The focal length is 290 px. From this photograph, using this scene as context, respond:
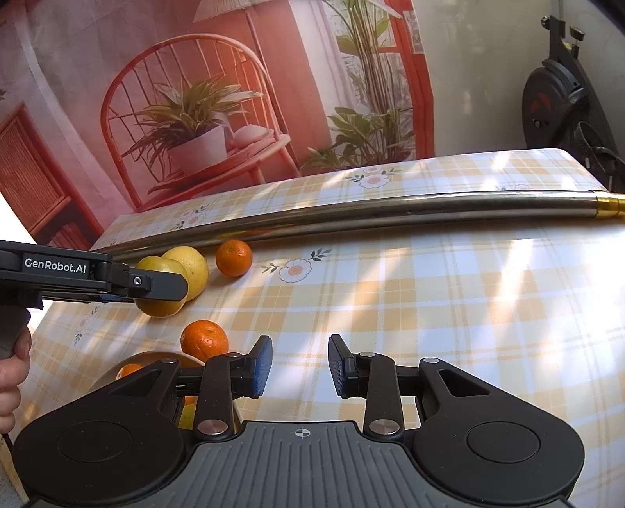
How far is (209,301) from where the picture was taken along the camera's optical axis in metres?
0.278

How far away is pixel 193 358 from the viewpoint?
0.647ft

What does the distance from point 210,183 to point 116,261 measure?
1.105ft

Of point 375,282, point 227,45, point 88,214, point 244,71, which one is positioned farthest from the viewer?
point 88,214

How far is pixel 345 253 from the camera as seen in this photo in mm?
265

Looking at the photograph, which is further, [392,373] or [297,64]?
[297,64]

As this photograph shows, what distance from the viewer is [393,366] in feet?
0.292

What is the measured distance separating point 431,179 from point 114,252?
465 millimetres

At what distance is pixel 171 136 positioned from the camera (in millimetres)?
563

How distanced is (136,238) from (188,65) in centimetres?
38.8

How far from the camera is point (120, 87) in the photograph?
1.453 ft

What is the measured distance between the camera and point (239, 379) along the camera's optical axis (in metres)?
0.094

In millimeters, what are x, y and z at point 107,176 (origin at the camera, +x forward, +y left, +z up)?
(554, 452, 228)

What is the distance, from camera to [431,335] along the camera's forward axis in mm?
183

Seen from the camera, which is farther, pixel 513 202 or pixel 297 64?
pixel 297 64

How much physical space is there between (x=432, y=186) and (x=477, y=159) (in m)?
0.105

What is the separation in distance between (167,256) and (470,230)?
288mm

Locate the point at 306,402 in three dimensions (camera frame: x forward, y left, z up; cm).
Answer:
(18.0, -0.5, -8.5)

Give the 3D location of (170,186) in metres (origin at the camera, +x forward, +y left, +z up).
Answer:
(0.638, 0.311, 0.210)

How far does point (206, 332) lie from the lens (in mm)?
211

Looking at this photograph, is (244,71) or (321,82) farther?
(321,82)

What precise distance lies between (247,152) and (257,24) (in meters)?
0.323

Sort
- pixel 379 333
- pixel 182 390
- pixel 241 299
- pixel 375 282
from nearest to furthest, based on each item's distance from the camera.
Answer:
pixel 182 390
pixel 379 333
pixel 375 282
pixel 241 299
